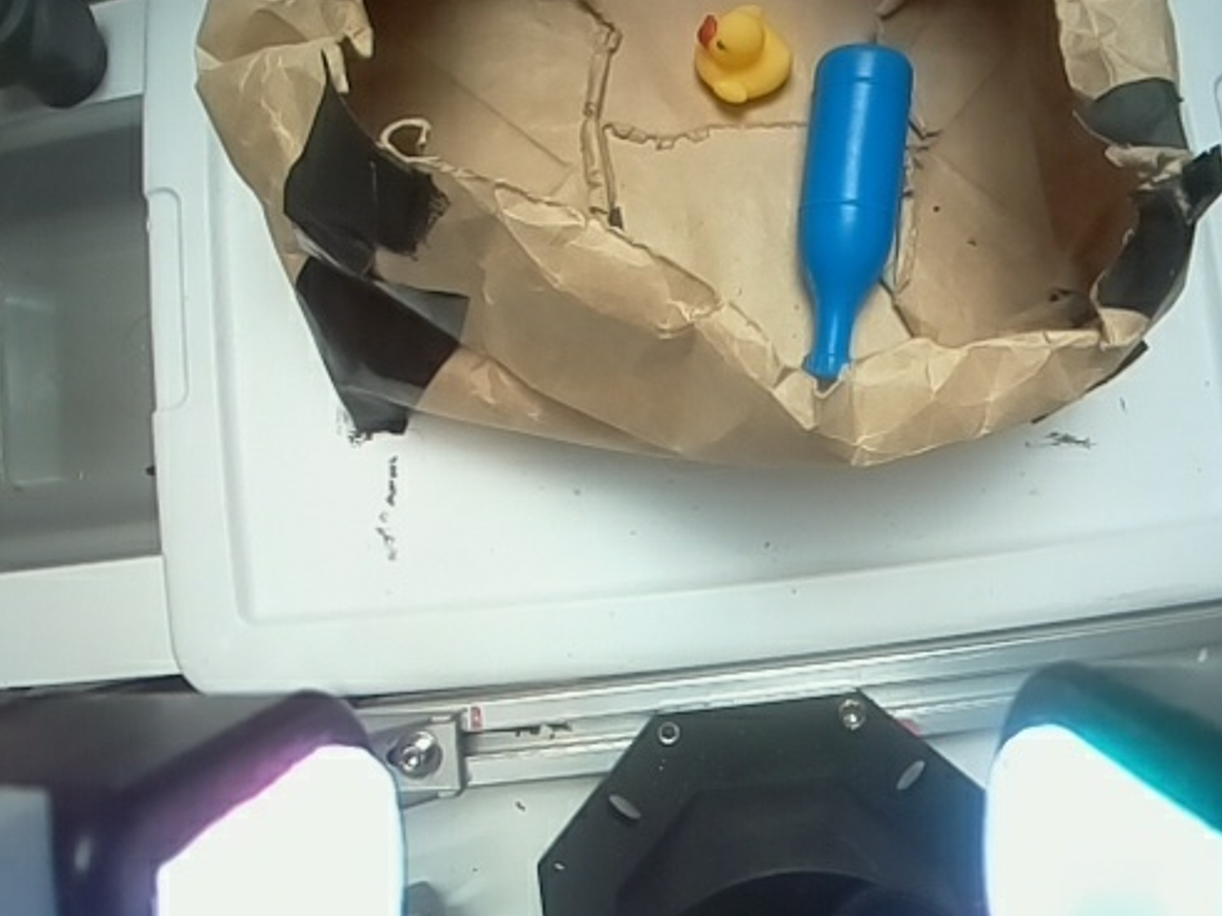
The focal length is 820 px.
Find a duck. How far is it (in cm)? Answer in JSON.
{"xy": [742, 56], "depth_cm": 28.0}
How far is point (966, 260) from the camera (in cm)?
28.8
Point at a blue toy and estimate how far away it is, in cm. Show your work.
Pixel: (852, 192)
Opposite edges: (799, 208), (900, 219)
Span in the image = √((900 − 799)² + (219 − 208)²) = 102 px
Physical span ≈ 3.4 cm
Distance = focal length × physical span / span in the image = 820 × 3.4 / 102 = 27.3 cm
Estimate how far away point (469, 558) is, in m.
0.290
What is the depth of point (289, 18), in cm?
20.0
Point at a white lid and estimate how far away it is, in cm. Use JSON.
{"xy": [658, 563], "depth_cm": 28.9}
